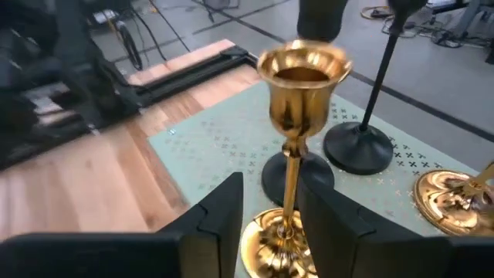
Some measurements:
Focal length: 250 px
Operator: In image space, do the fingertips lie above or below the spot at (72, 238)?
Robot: above
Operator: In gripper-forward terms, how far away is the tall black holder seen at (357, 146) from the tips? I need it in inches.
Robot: 5.3 in
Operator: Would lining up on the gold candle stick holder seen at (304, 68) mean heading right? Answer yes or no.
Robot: yes
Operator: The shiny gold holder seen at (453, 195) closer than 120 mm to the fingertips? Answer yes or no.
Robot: no
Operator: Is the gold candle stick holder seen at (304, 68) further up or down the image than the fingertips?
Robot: up
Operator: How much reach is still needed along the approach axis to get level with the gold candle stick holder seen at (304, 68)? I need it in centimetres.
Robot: 0.6 cm
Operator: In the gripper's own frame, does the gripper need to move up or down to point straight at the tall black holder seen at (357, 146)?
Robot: down
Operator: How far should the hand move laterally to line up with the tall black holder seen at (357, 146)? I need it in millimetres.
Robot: 98 mm to the right
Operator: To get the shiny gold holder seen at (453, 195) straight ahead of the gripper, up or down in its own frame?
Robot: down
